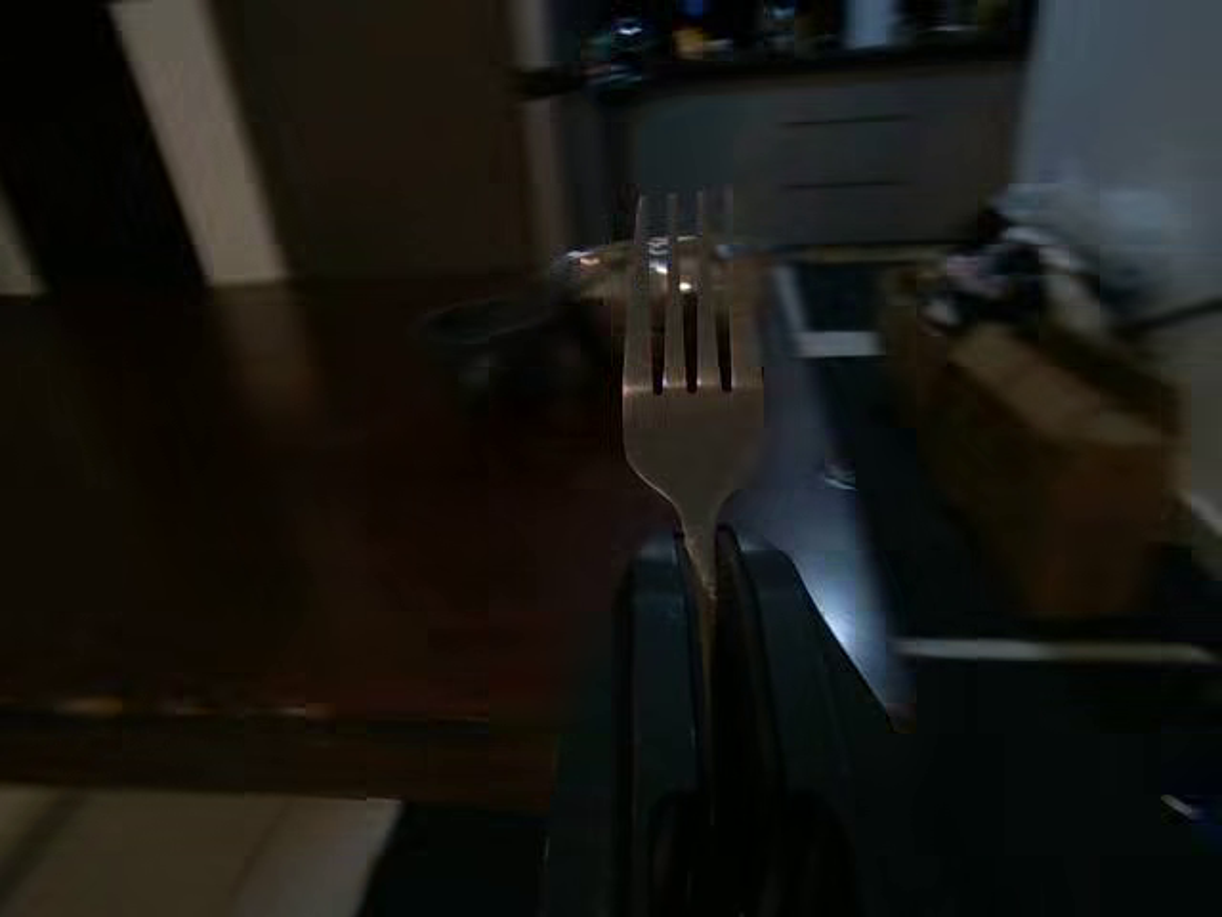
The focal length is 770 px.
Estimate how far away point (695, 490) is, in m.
0.116
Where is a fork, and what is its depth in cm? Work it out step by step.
Pixel: (694, 430)
Opposite edges: (625, 434), (760, 434)
Size in pixels = 760 − 625 = 135 px
Real size ≈ 2.1 cm
Distance = focal length × real size ÷ size in pixels = 770 × 2.1 ÷ 135 = 12.0 cm
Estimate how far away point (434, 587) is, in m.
0.338
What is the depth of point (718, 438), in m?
0.121
